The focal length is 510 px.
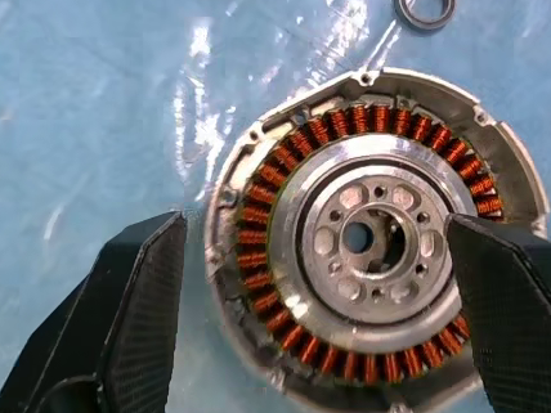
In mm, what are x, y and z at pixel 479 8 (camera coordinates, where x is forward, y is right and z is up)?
(173, 70, 68)

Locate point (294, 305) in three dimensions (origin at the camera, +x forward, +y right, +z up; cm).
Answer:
(13.7, 0.5, -2.6)

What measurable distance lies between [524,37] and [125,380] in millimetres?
172

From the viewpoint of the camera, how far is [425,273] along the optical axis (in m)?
0.14

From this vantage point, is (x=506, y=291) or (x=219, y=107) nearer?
(x=506, y=291)

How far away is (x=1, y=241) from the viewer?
15.9 cm

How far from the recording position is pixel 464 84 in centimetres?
17.1

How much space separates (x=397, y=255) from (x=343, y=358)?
0.105ft

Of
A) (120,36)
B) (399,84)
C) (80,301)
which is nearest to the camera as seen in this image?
(80,301)

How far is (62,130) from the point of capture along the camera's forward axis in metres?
0.16

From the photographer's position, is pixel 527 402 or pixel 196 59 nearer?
pixel 527 402

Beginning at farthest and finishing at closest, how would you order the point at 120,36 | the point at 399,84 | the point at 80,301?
the point at 120,36 → the point at 399,84 → the point at 80,301

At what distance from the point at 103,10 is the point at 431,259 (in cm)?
12.7

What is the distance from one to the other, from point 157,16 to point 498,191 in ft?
0.39

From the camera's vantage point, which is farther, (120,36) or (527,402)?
(120,36)

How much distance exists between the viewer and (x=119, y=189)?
16.2 centimetres

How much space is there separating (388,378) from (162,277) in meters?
0.08

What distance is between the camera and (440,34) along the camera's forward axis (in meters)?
0.17

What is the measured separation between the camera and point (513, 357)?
0.08 meters

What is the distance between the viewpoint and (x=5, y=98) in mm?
158

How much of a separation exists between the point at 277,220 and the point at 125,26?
0.08 m

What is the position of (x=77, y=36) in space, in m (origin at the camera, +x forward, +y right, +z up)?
(0.159, -0.064, 0.055)

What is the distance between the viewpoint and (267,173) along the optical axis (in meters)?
0.14
